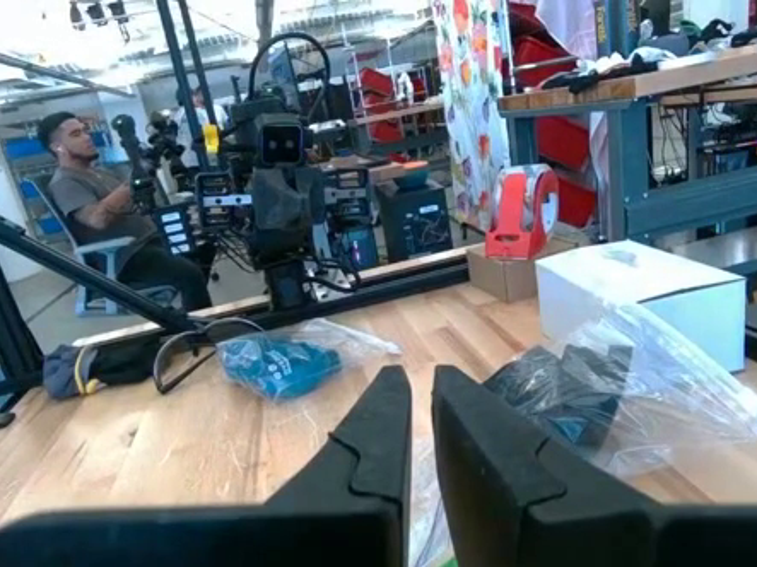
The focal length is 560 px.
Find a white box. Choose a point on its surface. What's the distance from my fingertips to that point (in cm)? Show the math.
Where the fingertips would meet: at (429, 400), depth ≈ 10.9 cm
White box: at (621, 272), depth ≈ 47.3 cm
Ahead = object depth − fingertip depth = 47.3 − 10.9 = 36.4 cm
Right of the fingertips ≈ 19.9 cm
Down from the fingertips ≈ -4.7 cm
Straight-line distance = √(ahead² + right² + down²) = √(36.4² + 19.9² + (-4.7)²) = 41.7 cm
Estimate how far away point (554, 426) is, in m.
0.342
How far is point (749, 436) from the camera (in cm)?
29.7
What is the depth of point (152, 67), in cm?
445.2
